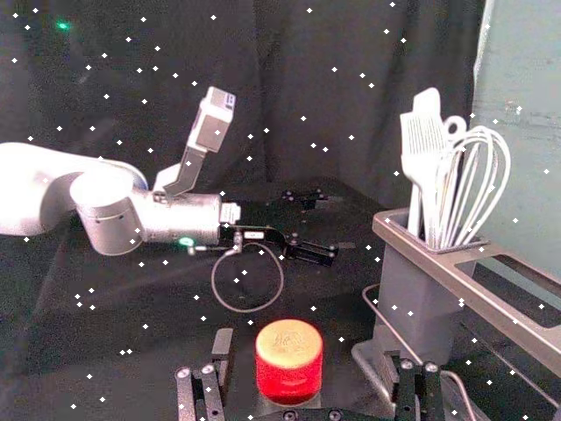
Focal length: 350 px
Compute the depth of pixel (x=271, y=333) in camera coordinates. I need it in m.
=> 0.154
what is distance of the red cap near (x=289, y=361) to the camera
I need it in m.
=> 0.140
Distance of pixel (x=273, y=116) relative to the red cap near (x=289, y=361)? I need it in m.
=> 0.689
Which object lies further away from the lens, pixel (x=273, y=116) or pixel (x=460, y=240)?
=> pixel (x=273, y=116)
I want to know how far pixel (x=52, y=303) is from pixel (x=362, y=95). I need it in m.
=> 0.712
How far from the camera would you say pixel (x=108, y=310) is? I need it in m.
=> 0.422
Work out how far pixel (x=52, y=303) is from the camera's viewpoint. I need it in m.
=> 0.435
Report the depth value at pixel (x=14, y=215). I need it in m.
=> 0.340
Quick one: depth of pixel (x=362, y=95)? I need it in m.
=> 0.794
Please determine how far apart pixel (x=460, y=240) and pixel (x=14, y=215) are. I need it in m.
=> 0.406
